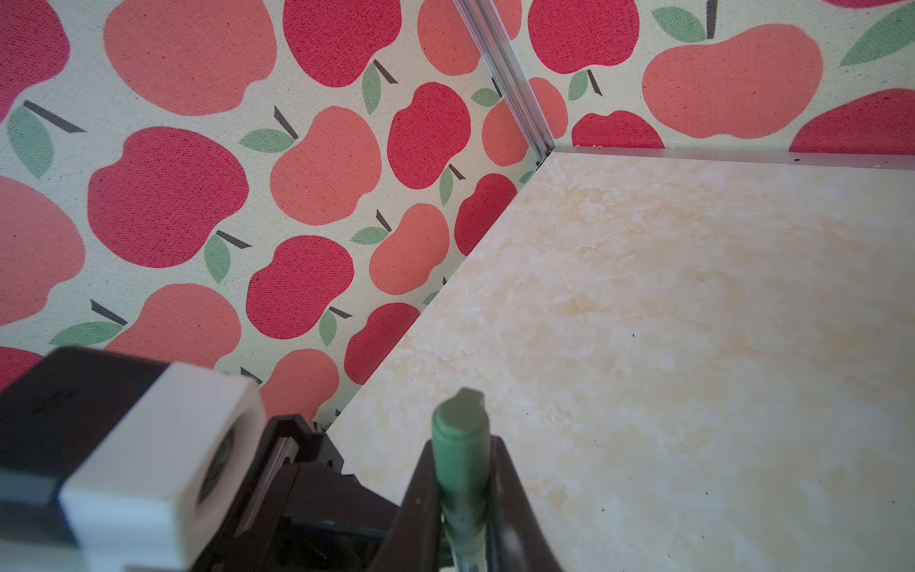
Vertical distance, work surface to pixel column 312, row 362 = 0.08 metres
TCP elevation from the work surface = 0.28 metres
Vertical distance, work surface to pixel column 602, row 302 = 0.00 metres
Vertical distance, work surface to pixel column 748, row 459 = 0.00 metres
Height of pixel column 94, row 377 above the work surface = 0.35 metres
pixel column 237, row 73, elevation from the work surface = 0.42 metres
